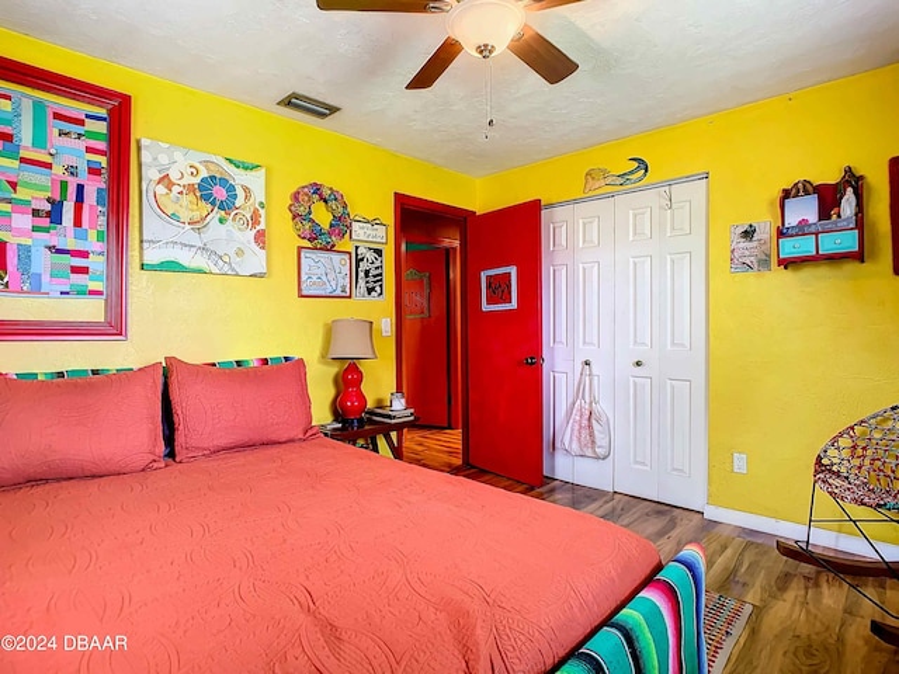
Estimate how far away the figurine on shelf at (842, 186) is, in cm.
234.0
